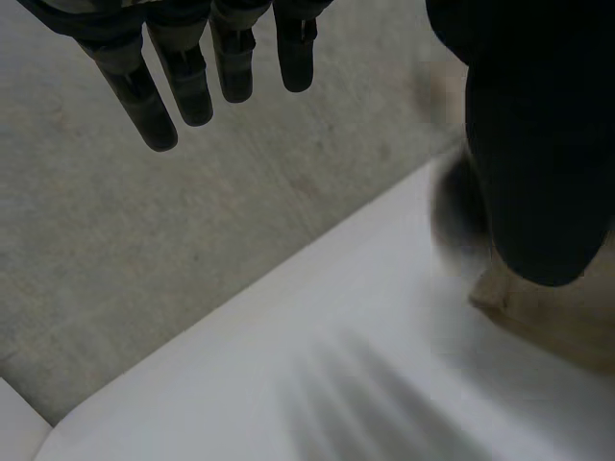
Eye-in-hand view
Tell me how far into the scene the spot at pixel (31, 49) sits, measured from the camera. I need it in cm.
Roughly 55.9 cm.
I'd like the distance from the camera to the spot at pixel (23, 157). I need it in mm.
It's roughly 575 mm from the lens.
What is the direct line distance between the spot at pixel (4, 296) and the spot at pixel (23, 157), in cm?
Estimated: 22.4 cm.
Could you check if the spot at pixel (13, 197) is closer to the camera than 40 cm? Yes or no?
no
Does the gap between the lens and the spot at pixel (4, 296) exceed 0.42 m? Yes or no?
yes
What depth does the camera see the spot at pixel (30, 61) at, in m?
That's 0.561 m.
